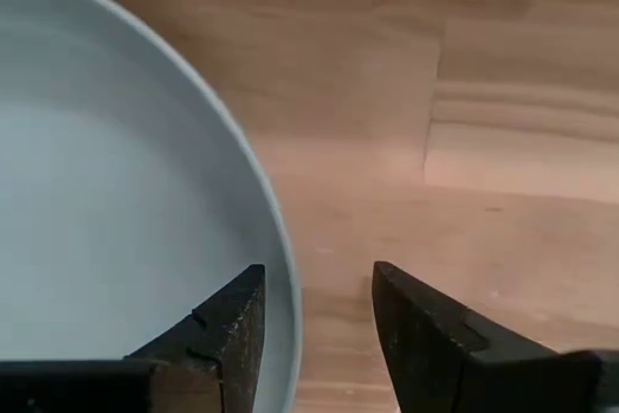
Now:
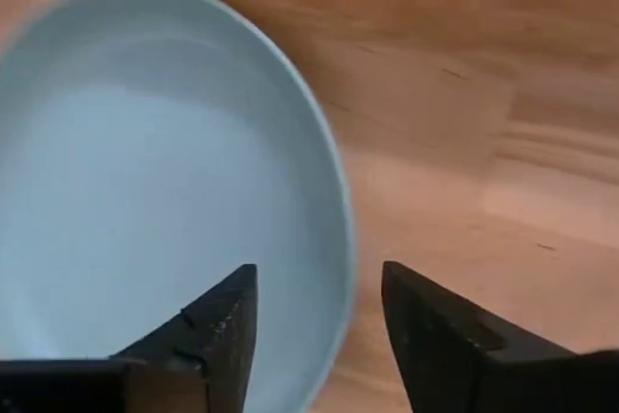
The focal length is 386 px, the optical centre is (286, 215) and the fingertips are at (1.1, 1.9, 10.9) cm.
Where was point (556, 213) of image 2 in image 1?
[497, 172]
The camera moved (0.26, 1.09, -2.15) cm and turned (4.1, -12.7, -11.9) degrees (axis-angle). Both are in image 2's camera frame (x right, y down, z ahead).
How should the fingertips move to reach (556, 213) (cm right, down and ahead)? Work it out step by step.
In image 1: (497, 172)
Lens distortion: small
With the camera's turn undone = (497, 172) rotated by (-4.1, 12.7, 11.9) degrees = (627, 256)
Parallax in x = 627 − 556 = 71 px
Pixels from centre = 627 − 286 = 341 px
Depth = (focal length × move right − pixels from centre × move ahead) ÷ parallax = (386 × 0.26 − 341 × (-2.15)) ÷ 71 = (100.36 − (-733.15)) ÷ 71 = 833.51 ÷ 71 = 11.7 cm
Right of the camera = (x − centre x) × depth ÷ focal length = (556 − 286) × 11.7 ÷ 386 = 8.2 cm
Down from the camera = (y − centre y) × depth ÷ focal length = (213 − 215) × 11.7 ÷ 386 = -0.1 cm
Offset = (right, down, depth) − fingertips = (8.2, -0.1, 11.7) − (1.1, 1.9, 10.9) = (7.1, -2.0, 0.8) cm
Would the fingertips close on that exact spot? no
